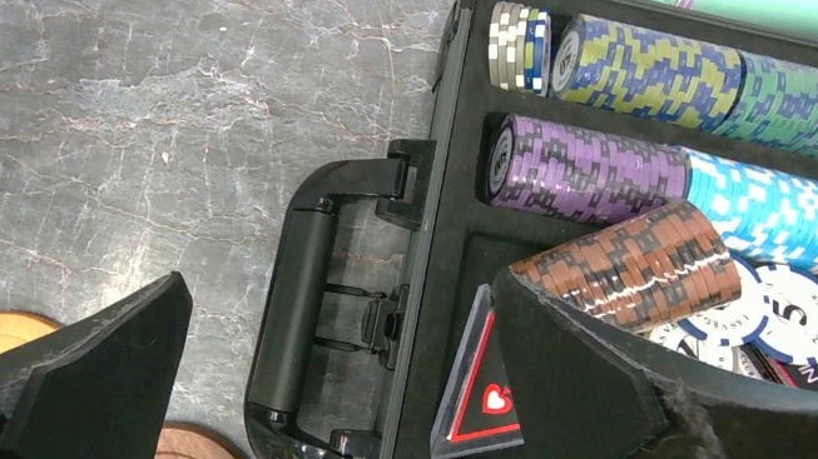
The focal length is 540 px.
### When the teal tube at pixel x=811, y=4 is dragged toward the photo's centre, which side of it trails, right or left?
right

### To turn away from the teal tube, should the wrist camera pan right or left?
left

